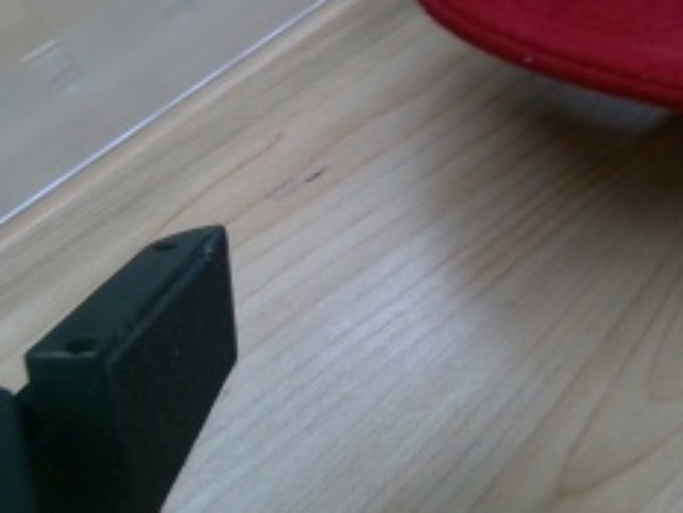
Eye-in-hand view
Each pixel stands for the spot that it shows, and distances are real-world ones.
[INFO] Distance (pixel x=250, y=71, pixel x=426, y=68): 6 cm.
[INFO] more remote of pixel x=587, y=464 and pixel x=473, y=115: Pixel x=473, y=115.
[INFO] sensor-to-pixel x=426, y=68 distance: 21 cm.
